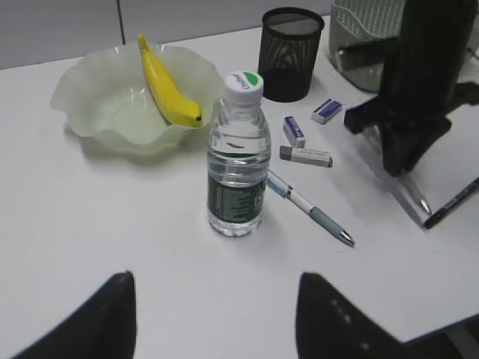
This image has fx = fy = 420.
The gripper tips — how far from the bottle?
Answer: The bottle lies roughly 0.243 metres from the fingertips.
